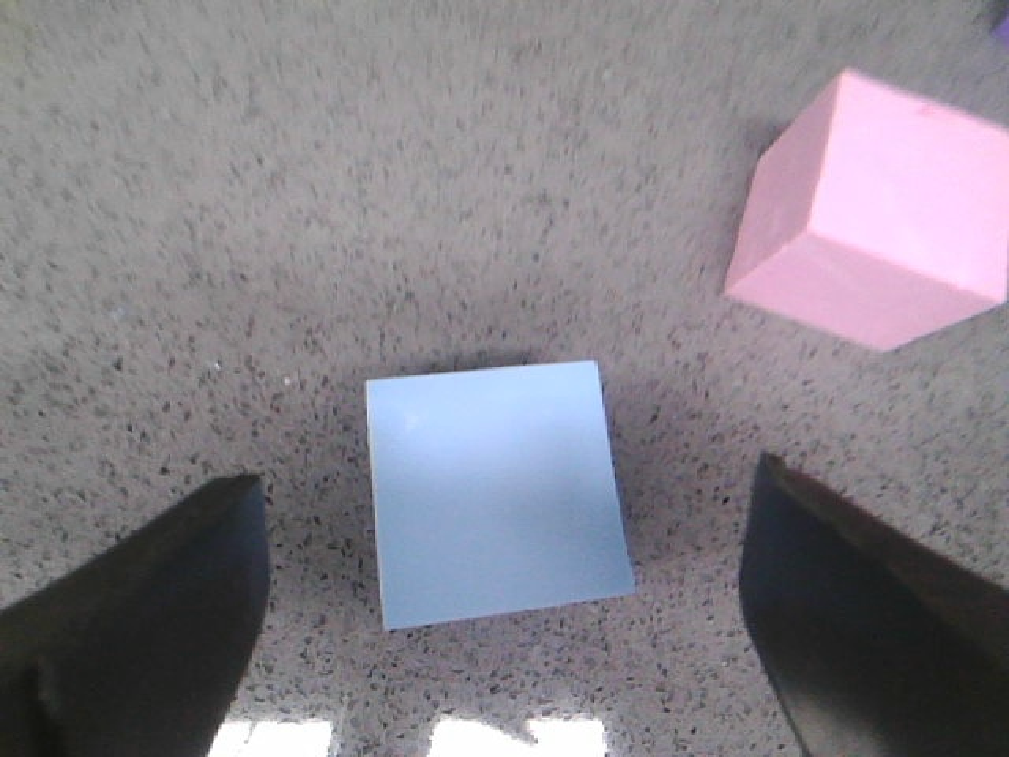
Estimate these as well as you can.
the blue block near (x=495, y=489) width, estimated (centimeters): 6.0
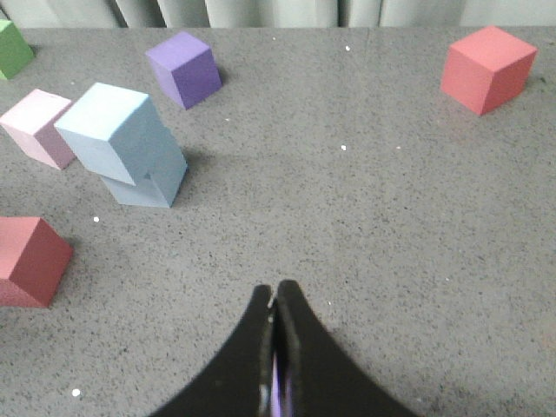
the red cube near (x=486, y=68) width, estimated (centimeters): 9.5
